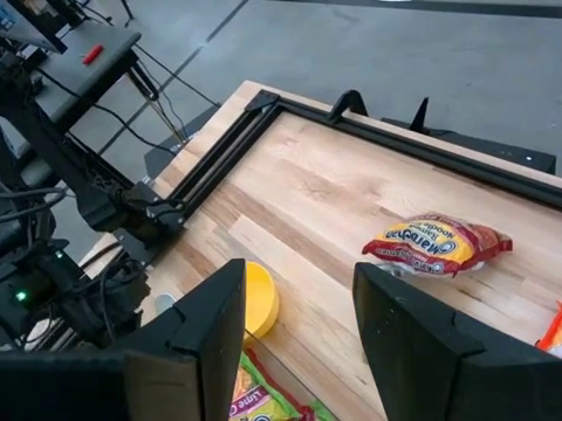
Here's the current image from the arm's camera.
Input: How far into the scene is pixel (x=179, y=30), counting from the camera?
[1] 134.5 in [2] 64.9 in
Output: [1] 134.5 in
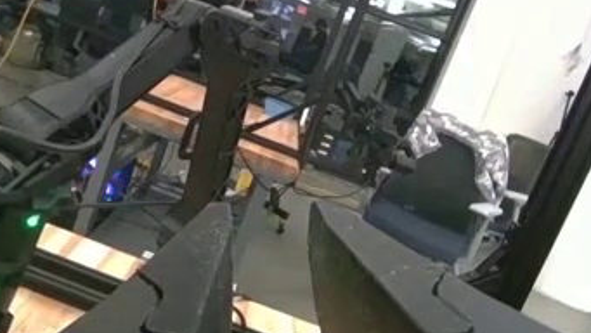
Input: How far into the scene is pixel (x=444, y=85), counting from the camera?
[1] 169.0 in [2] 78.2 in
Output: [1] 169.0 in
